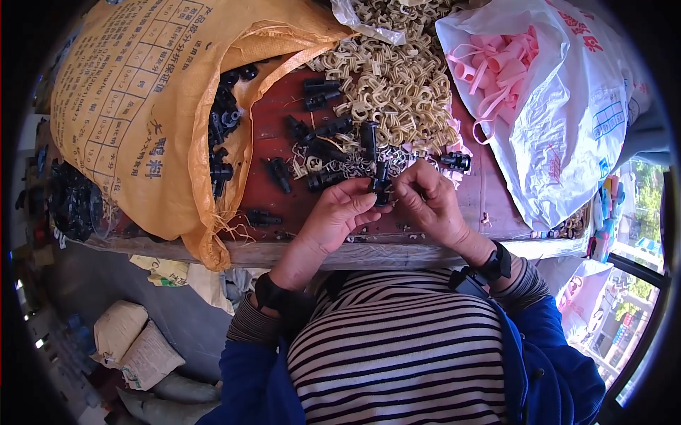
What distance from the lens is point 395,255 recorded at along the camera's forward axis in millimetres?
315

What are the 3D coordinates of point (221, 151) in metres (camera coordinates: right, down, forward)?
(-0.188, -0.106, 0.284)

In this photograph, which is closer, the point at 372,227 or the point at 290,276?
the point at 290,276

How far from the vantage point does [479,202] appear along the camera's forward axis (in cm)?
32.2

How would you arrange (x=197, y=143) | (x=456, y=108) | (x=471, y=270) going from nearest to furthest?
(x=197, y=143), (x=471, y=270), (x=456, y=108)

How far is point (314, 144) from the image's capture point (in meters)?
0.292

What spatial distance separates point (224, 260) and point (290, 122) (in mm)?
234

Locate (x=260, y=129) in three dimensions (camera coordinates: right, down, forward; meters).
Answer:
(-0.130, -0.141, 0.302)

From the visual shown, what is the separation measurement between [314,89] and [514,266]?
381 millimetres

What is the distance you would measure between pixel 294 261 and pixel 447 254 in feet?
0.769

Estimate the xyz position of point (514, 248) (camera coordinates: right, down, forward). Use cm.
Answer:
(30.0, 4.8, 29.8)

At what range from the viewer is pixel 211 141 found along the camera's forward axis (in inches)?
10.34

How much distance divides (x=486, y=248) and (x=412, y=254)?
0.113 meters

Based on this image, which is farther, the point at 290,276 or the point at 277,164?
the point at 277,164

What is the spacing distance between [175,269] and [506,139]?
1371mm

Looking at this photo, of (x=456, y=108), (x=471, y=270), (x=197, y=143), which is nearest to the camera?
(x=197, y=143)

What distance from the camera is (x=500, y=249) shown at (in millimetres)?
236

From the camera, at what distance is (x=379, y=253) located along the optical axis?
0.316 metres

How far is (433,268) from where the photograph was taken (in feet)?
1.091

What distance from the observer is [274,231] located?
1.051 feet

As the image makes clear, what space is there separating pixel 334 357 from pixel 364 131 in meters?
0.255

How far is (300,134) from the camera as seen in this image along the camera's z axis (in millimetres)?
295

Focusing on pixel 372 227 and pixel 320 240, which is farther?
pixel 372 227
